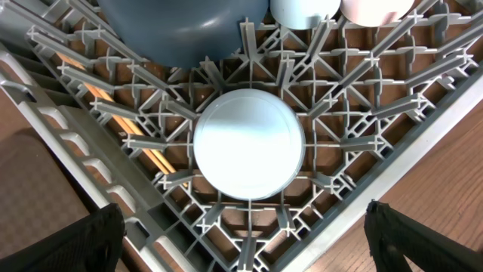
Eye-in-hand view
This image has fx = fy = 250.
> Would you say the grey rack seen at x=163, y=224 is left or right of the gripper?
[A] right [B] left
[B] left
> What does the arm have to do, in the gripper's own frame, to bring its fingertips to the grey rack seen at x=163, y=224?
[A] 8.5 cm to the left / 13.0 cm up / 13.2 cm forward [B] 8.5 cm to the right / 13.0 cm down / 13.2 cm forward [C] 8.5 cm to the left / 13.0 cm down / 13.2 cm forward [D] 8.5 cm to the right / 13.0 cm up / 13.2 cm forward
[C] 8.5 cm to the left / 13.0 cm down / 13.2 cm forward
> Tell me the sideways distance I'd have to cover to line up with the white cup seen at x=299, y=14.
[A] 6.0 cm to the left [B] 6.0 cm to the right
[B] 6.0 cm to the right
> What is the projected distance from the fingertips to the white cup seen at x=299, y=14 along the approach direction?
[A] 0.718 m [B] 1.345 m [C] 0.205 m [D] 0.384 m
[C] 0.205 m
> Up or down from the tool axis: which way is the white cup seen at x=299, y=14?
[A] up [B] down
[A] up
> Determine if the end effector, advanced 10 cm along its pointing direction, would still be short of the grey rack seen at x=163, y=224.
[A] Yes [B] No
[A] Yes
